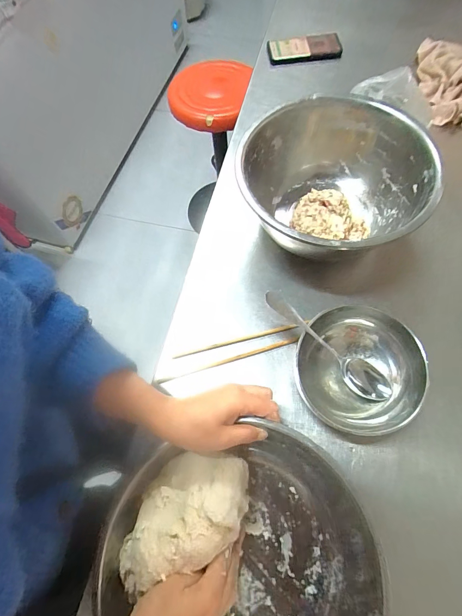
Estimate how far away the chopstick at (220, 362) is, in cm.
45.8
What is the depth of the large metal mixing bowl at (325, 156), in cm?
49.8
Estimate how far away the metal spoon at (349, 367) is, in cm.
40.4
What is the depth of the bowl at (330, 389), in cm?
41.2
